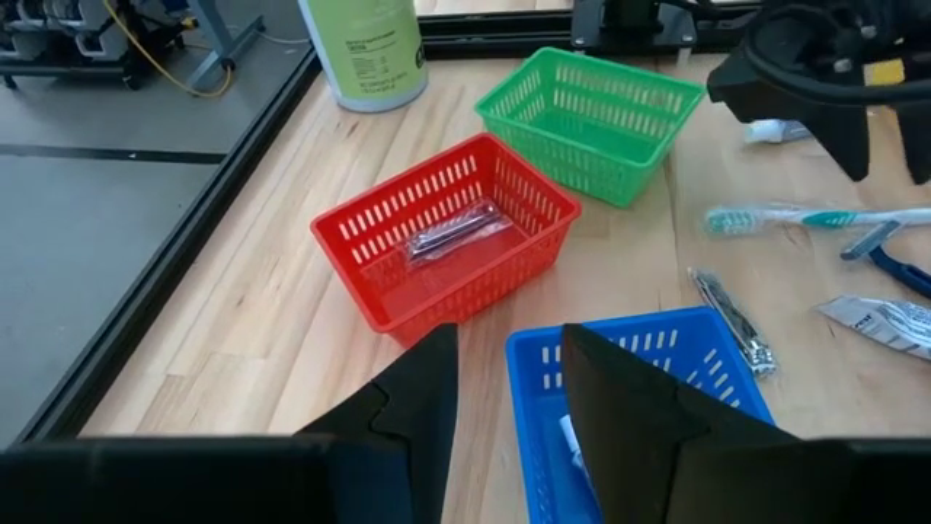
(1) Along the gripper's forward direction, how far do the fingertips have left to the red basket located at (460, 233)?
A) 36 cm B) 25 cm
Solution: B)
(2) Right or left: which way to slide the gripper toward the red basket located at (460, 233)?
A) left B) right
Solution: A)
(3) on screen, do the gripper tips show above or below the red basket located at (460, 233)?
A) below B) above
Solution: A)
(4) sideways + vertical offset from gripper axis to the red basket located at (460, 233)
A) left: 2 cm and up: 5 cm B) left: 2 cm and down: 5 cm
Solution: B)
